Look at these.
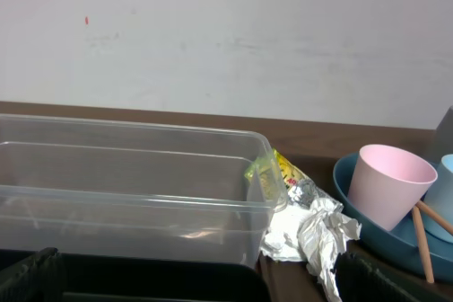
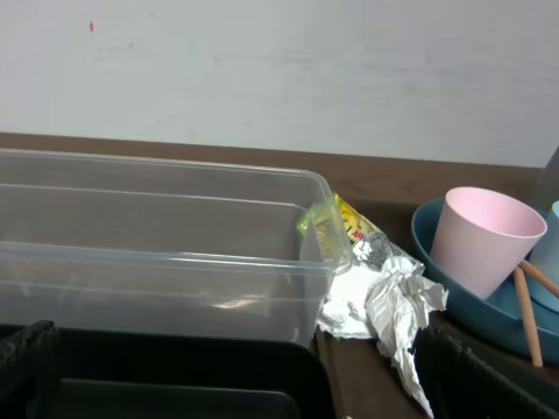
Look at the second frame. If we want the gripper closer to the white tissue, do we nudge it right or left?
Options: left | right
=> right
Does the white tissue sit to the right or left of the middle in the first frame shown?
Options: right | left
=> right
